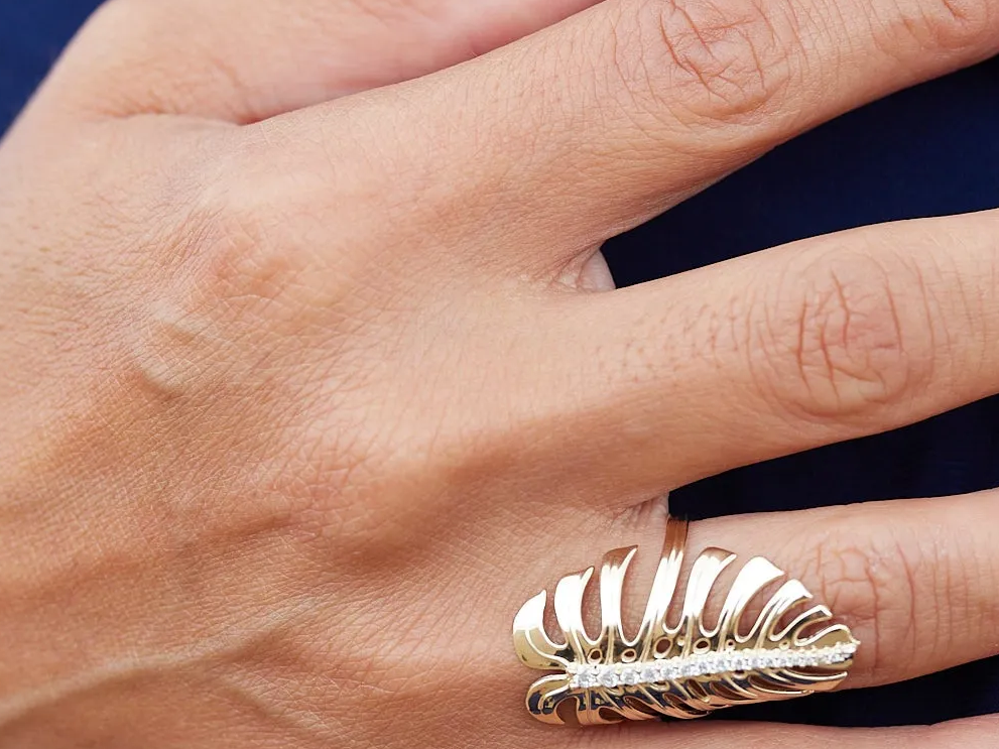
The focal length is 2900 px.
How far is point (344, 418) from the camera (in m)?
0.292
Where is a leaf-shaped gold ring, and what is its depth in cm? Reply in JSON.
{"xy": [677, 646], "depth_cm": 28.9}
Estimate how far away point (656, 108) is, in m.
0.283
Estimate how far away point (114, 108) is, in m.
0.309
